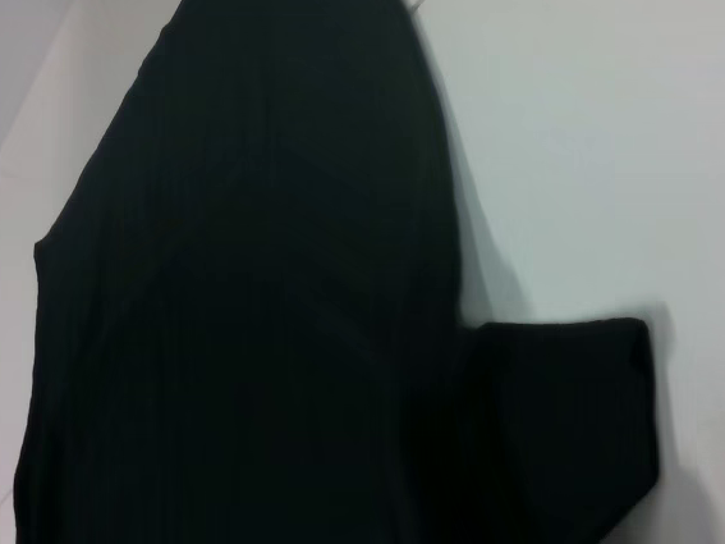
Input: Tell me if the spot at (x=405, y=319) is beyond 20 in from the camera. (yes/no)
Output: No.
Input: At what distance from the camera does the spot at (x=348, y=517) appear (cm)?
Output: 30.6 cm.
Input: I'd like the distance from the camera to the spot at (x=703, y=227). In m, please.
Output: 0.216 m.
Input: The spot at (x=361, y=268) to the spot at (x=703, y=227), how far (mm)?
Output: 155 mm.
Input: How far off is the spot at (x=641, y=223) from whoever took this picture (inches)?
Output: 9.2 in.
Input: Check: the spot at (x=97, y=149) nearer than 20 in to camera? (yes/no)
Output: No.
